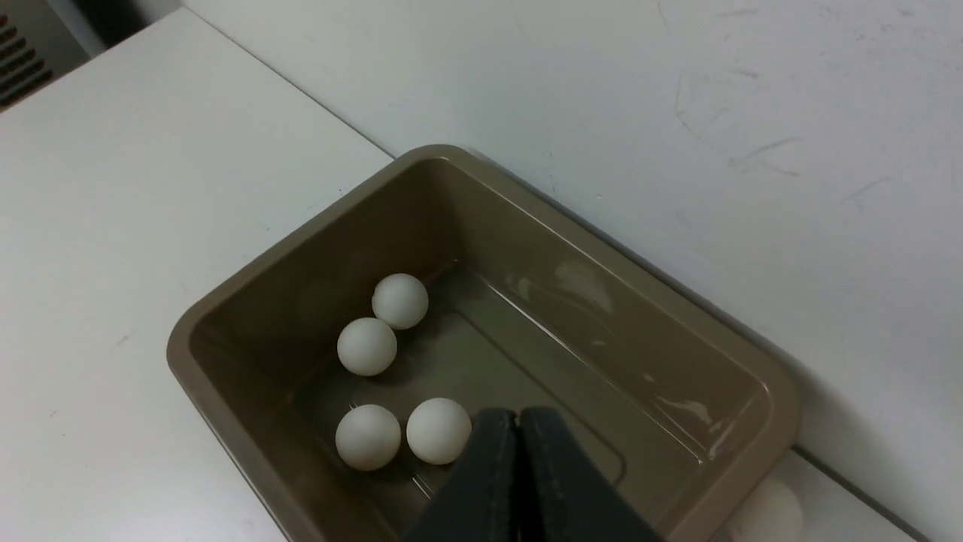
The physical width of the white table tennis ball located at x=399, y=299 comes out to 4 centimeters.
